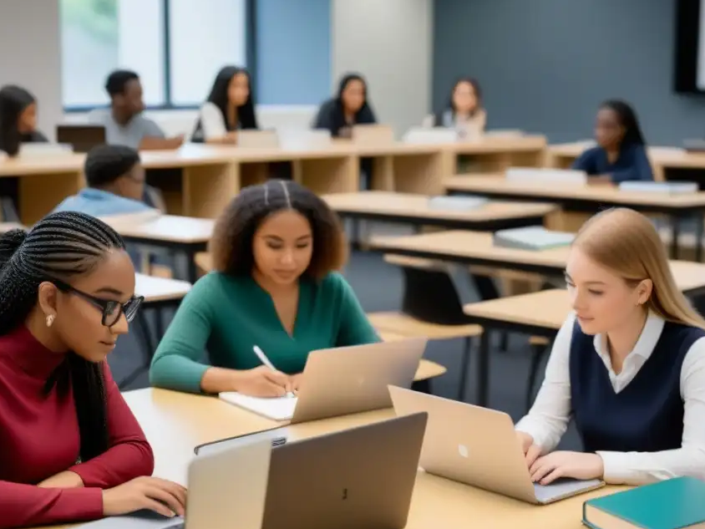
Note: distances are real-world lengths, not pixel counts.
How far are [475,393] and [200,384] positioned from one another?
8.59 feet

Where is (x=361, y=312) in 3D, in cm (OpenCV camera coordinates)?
(2, 12, 296)

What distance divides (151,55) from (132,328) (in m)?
4.77

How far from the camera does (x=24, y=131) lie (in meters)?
7.12

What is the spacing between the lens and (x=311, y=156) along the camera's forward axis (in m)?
7.37

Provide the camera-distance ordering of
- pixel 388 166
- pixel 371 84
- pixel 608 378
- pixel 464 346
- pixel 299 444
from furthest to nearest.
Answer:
pixel 371 84 > pixel 388 166 > pixel 464 346 > pixel 608 378 > pixel 299 444

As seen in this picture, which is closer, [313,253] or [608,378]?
[608,378]

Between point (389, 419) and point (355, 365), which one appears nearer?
point (389, 419)

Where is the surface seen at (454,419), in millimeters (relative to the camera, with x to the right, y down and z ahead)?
(160, 242, 1851)

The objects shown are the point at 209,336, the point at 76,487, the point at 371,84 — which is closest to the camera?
the point at 76,487

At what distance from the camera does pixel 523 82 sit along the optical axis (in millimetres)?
11607

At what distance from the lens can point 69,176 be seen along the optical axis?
626 cm

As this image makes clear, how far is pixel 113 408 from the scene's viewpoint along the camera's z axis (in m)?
2.01

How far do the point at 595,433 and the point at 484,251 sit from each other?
2441 millimetres

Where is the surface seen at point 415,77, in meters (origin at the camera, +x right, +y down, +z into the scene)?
(0.64, -1.91, 12.10)

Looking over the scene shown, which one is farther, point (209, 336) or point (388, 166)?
point (388, 166)

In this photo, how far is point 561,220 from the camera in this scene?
664cm

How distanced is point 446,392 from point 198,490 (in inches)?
153

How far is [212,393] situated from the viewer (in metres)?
2.60

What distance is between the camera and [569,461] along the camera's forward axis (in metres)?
1.96

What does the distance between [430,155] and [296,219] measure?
553 cm

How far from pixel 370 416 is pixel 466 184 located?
15.9 ft

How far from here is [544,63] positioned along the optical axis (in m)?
11.4
